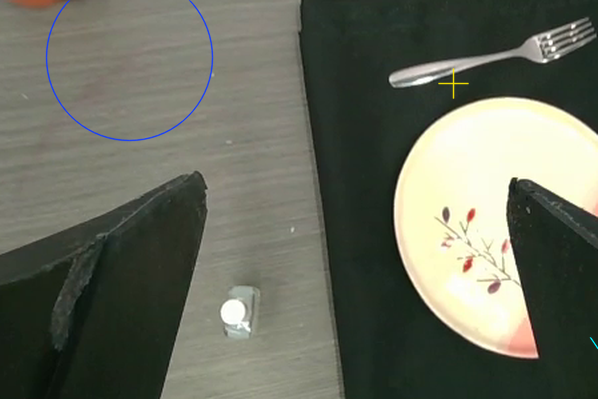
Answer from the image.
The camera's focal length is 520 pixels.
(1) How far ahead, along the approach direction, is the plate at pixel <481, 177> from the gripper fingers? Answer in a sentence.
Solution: Along the tool axis, the plate at pixel <481, 177> sits beyond the tool tip by 6.6 in.
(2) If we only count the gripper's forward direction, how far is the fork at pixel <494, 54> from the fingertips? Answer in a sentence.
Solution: Projected onto the approach axis, the distance from the fingertips to the fork at pixel <494, 54> comes to 11.0 in.
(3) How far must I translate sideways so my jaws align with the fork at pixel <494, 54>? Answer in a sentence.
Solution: The horizontal offset in the image from the tool tip to the fork at pixel <494, 54> is 4.8 in right.
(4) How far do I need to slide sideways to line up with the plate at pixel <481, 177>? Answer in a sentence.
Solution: Measured left/right from the fingertips, the plate at pixel <481, 177> sits 4.0 in right.
